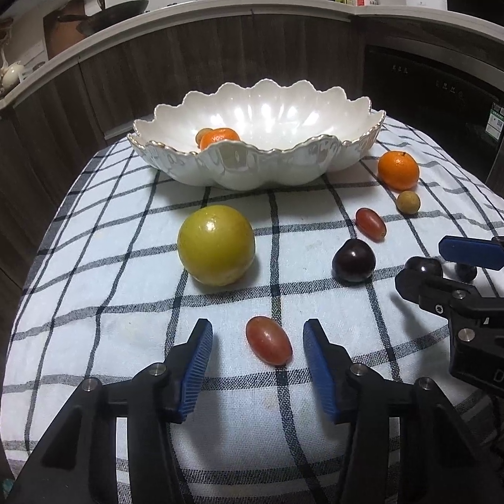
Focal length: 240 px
To fit around the reddish-brown oval fruit @ (267, 338), the fingers should spread 19 mm.
Between the round yellow-green fruit @ (216, 242) and the checked cloth @ (108, 300), the lens is nearest to the round yellow-green fruit.
Measured in 3D, the distance from the round yellow-green fruit @ (216, 242) to the mandarin @ (399, 170) is 187 mm.
A gripper closing on the round yellow-green fruit @ (216, 242) needs an opening of about 45 mm.
Looking at the mandarin @ (399, 170) and the white scalloped bowl @ (297, 132), the one further back is the white scalloped bowl.
